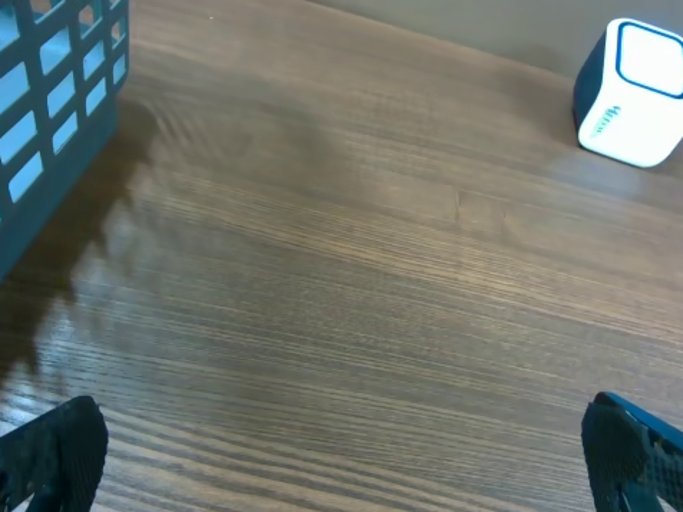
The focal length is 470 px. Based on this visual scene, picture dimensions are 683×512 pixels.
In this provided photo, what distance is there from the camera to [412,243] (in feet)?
1.037

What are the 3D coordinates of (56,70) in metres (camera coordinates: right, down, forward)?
(-0.130, -0.085, 0.212)

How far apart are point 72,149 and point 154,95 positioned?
12.6 cm

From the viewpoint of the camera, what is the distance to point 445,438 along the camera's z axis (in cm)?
23.1

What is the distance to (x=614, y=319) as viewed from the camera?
30.9 centimetres

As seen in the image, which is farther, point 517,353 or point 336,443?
point 517,353

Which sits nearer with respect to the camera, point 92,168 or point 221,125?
point 92,168

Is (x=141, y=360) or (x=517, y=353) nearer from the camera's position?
(x=141, y=360)

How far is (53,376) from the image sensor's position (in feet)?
0.696

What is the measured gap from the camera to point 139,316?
0.240 metres

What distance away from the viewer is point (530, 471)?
0.228 m

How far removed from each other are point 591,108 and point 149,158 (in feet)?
1.274

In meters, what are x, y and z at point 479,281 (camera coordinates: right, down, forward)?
(0.091, 0.017, 0.304)

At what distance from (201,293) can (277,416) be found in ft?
0.265

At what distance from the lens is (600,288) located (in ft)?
1.064

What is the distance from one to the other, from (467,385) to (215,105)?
282mm

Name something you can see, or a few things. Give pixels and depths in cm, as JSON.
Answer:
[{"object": "scanner", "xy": [636, 95], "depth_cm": 41.2}]

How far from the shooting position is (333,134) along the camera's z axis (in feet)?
1.242
